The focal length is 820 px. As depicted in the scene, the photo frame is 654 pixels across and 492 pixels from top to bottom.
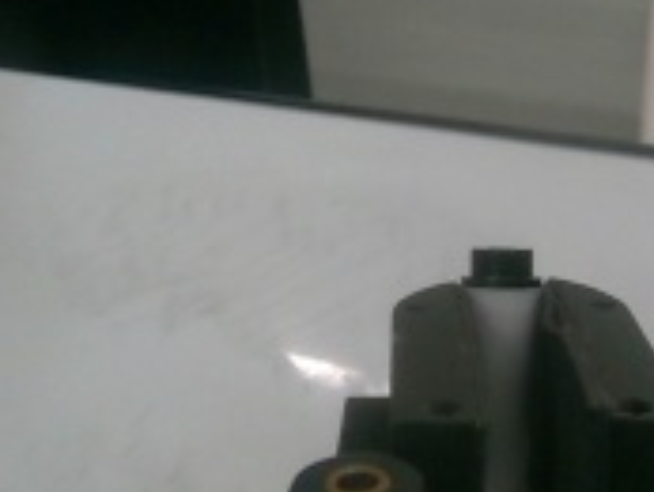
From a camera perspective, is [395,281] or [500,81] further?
[500,81]

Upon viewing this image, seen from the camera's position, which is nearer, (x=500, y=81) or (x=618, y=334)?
(x=618, y=334)

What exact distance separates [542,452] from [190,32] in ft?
4.437

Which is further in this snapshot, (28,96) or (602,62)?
(602,62)

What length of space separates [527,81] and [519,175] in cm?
145.6

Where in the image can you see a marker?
(500, 421)

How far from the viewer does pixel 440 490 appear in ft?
0.250

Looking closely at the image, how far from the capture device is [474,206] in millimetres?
208

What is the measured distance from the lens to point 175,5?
1.335 meters

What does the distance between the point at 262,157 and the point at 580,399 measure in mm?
175

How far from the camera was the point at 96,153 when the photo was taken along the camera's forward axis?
27.4cm

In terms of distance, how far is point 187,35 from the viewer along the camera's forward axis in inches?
54.04

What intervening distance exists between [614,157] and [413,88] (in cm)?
154.8

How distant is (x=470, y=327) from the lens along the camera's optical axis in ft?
0.309

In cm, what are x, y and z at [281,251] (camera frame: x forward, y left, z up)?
(22.9, 1.1, -0.2)

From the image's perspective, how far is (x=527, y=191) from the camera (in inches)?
7.99

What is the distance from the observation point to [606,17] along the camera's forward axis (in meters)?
1.450

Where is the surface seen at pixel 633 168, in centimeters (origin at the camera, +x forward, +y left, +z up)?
(19.3, -7.4, 1.9)
